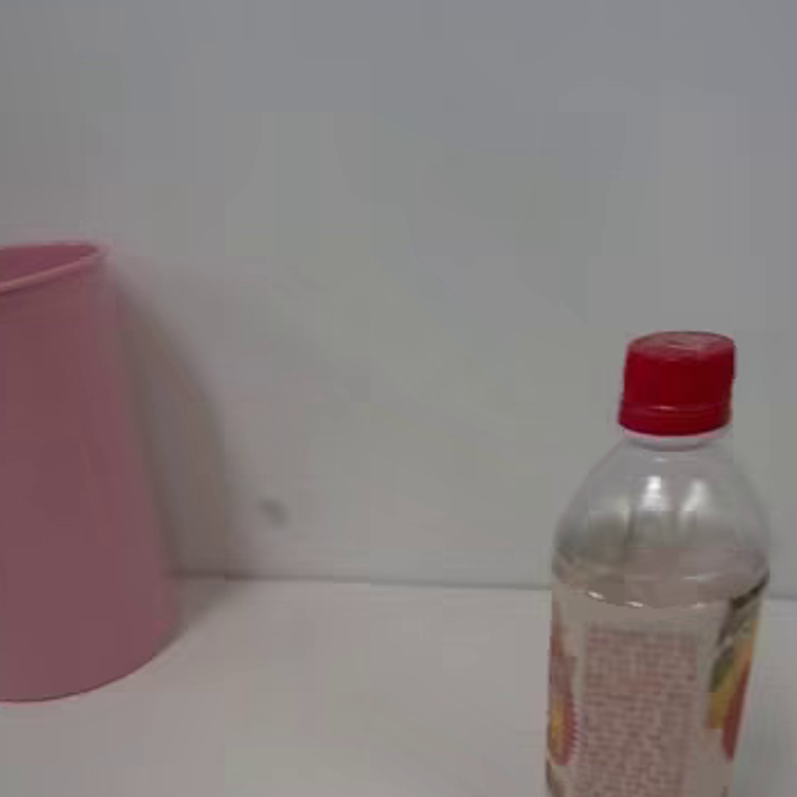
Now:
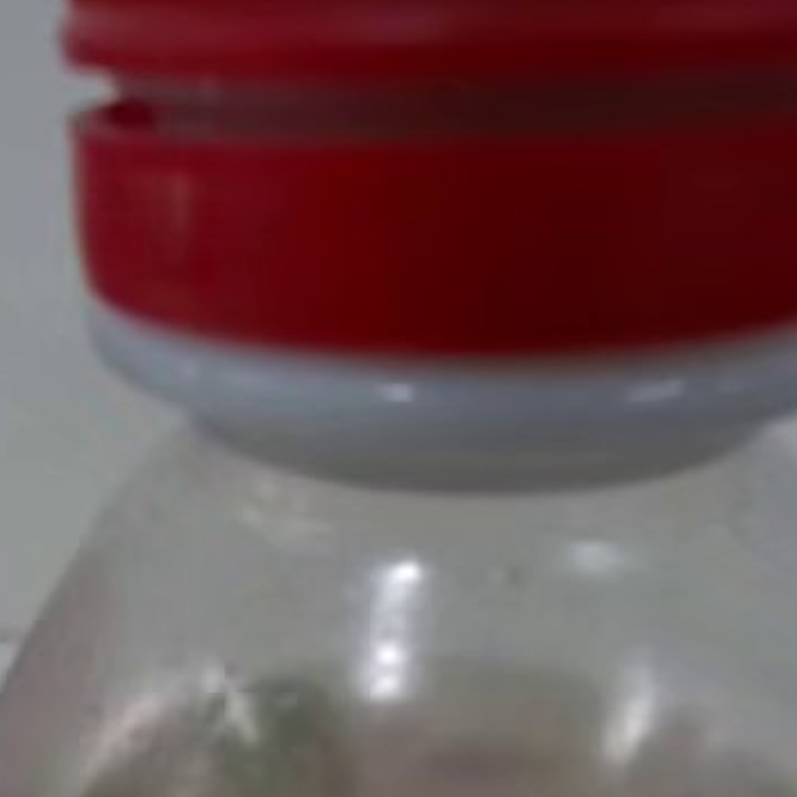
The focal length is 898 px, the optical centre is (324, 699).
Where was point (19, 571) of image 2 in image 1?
[382, 540]
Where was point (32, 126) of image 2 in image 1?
[435, 306]
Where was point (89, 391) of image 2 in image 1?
[442, 437]
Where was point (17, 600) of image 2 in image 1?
[377, 558]
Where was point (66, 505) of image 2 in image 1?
[418, 501]
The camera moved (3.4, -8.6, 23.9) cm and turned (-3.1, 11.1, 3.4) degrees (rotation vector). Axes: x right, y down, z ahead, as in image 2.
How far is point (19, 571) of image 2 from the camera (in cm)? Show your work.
In image 1: (382, 540)
Lens distortion: small
With the camera's turn undone = (382, 540) rotated by (3.1, -11.1, -3.4) degrees = (196, 490)
Parallax in x = 196 − 19 = 177 px
Pixels from centre = 196 − 324 = -128 px
Depth = (focal length × move right − pixels from centre × move ahead) ÷ parallax = (898 × 3.4 − (-128) × 23.9) ÷ 177 = (3053.2 − (-3059.2)) ÷ 177 = 6112.4 ÷ 177 = 34.5 cm
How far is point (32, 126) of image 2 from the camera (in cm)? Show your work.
In image 1: (435, 306)
Lens distortion: too large to triangulate
Estimated depth ≈ 24.5 cm
